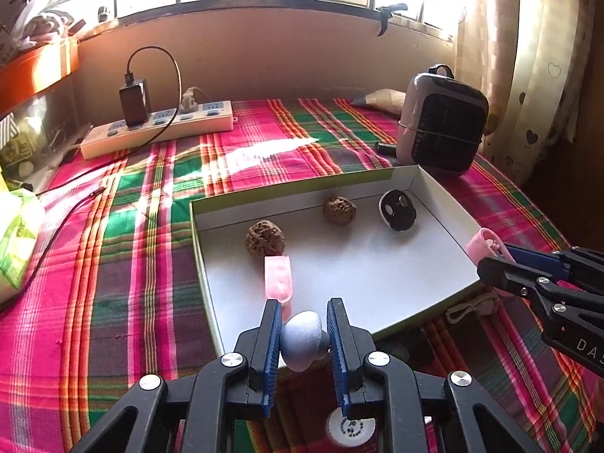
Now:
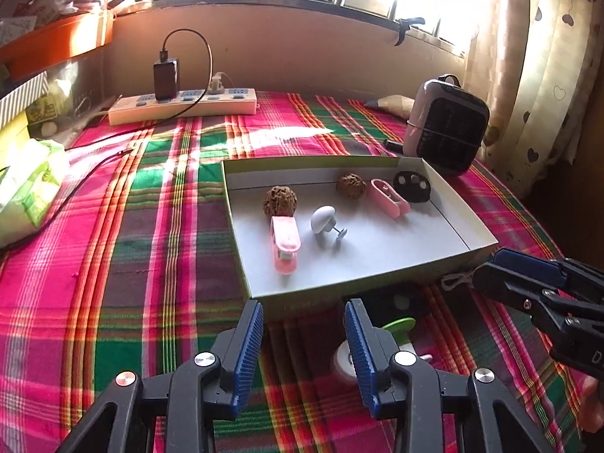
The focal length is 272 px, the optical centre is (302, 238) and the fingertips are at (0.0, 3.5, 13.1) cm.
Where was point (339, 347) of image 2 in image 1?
[330, 416]
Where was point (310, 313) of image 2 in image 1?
[300, 374]
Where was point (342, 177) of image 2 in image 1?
[328, 201]
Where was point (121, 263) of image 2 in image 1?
[101, 328]
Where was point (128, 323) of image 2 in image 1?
[115, 393]
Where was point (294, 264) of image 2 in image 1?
[288, 313]
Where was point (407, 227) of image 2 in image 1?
[406, 251]
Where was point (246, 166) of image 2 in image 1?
[217, 203]
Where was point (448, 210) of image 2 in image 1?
[451, 224]
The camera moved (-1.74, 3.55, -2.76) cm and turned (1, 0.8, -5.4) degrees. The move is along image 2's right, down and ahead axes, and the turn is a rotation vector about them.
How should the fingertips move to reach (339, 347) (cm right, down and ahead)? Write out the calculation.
In image 1: (330, 416)
Lens distortion: too large to triangulate
Depth by eye ≈ 15.0 cm
Right of the camera ≈ 2.2 cm
Down from the camera ≈ 6.4 cm
From the fingertips = (right, down, depth) − fingertips = (2.2, 6.4, 15.0) − (0.0, 3.5, 13.1) = (2.2, 2.9, 1.9) cm
Between the fingers? no
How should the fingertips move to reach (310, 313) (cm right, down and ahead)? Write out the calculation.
In image 1: (300, 374)
Lens distortion: too large to triangulate
Depth by eye ≈ 17.3 cm
Right of the camera = (x − centre x) × depth ÷ focal length = (310 − 302) × 17.3 ÷ 272 = 0.5 cm
Down from the camera = (y − centre y) × depth ÷ focal length = (313 − 238) × 17.3 ÷ 272 = 4.8 cm
From the fingertips = (right, down, depth) − fingertips = (0.5, 4.8, 17.3) − (0.0, 3.5, 13.1) = (0.5, 1.3, 4.2) cm
Between the fingers? no
